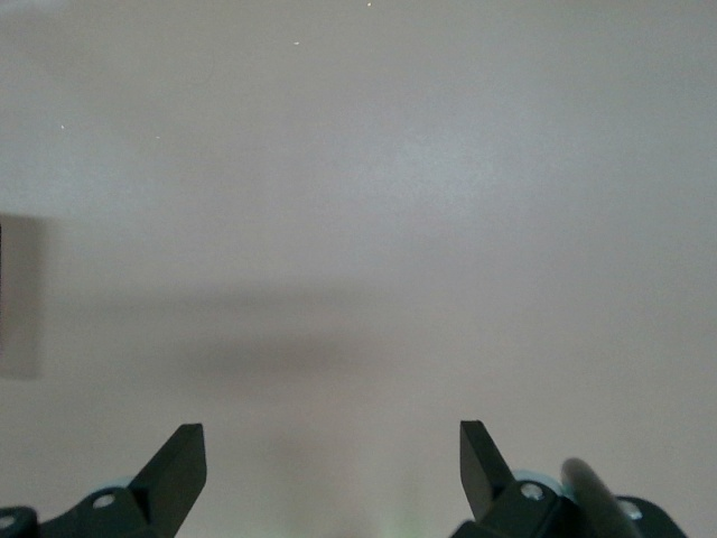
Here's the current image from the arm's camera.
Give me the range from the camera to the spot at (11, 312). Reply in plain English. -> The image puts the spot at (11, 312) at a depth of 0.669 m.
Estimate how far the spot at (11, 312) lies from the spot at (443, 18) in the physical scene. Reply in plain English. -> The 3D distance between the spot at (443, 18) and the spot at (11, 312) comes to 0.783 m.
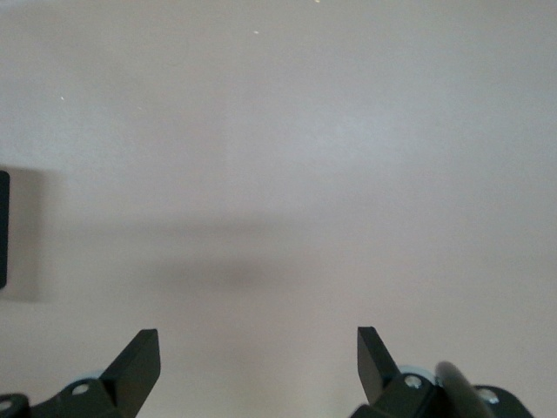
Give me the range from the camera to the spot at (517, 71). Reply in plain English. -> The image puts the spot at (517, 71) at a depth of 0.558 m.
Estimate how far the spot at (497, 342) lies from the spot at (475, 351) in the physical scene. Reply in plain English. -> The 3D distance between the spot at (475, 351) and the spot at (497, 342) comes to 0.042 m.
